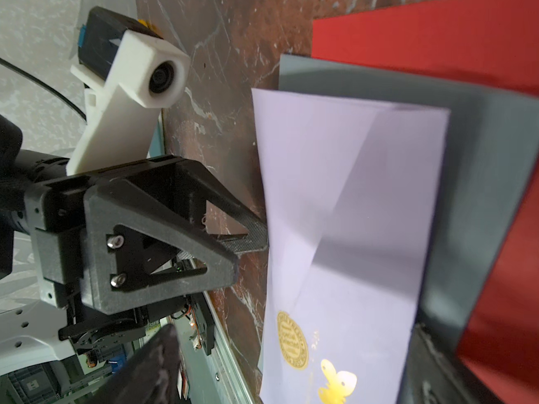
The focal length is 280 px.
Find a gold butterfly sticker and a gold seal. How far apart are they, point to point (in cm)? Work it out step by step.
Gold butterfly sticker: at (342, 380), depth ~ 13.2 cm
Gold seal: at (290, 334), depth ~ 16.5 cm
Offset across the image ~ 2.5 cm
Depth offset = 16.5 - 13.2 = 3.3 cm
Distance = sqrt(offset across the image**2 + depth offset**2) = sqrt(2.5**2 + 3.3**2) = 4.1 cm
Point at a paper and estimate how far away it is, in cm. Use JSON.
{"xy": [350, 158], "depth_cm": 10.4}
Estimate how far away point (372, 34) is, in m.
0.092
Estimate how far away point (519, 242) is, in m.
0.066
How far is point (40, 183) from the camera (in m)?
0.139
